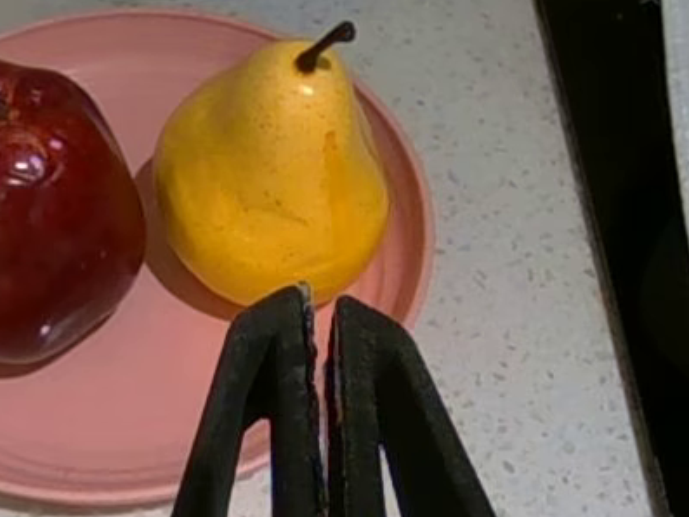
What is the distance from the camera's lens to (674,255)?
386 mm

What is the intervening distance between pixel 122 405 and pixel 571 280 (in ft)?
0.50

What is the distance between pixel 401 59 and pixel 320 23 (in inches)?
1.41

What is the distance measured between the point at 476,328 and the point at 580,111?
106 mm

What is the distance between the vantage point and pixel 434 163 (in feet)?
1.34

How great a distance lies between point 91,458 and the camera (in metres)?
0.31

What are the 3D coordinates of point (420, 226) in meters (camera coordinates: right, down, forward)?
(0.023, -0.009, 0.366)

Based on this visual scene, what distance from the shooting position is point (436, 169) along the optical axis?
0.41 meters

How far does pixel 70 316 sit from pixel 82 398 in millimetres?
31

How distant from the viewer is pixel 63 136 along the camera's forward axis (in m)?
0.28

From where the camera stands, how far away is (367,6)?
1.502ft

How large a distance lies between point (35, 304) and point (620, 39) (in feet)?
0.85

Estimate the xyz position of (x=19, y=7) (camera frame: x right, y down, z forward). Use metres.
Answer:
(-0.127, -0.097, 0.439)

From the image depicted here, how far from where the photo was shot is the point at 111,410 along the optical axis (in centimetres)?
31.7

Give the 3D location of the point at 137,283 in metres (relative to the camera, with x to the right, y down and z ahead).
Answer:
(-0.064, 0.008, 0.344)

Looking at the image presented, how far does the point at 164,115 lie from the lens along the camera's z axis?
398mm

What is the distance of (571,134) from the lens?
0.42 m
